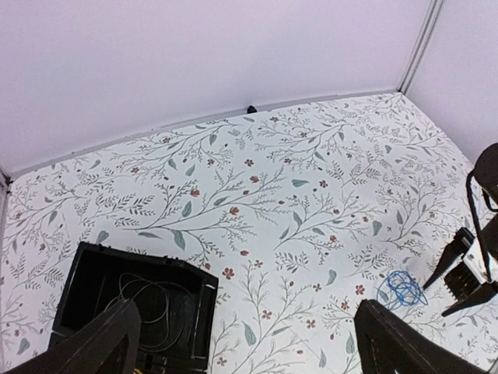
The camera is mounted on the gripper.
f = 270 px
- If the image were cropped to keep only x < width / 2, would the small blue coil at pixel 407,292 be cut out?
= yes
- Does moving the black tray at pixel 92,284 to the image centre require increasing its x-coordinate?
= yes
